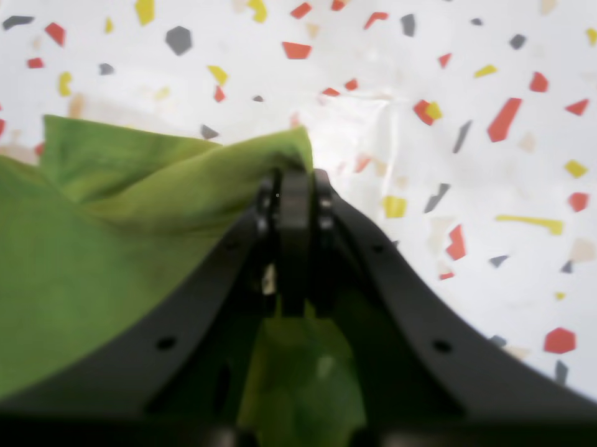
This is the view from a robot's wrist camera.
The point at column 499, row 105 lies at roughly 15.3 centimeters from the camera.
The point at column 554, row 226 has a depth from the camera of 15.1 centimeters.
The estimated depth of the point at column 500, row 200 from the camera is 15.3 centimeters.
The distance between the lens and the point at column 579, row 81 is 14.9 centimeters.
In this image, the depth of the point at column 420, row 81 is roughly 15.6 centimeters.
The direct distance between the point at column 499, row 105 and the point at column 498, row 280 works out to 7.9 centimeters.
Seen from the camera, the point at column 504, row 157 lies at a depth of 15.3 centimeters.
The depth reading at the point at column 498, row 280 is 15.4 centimeters.
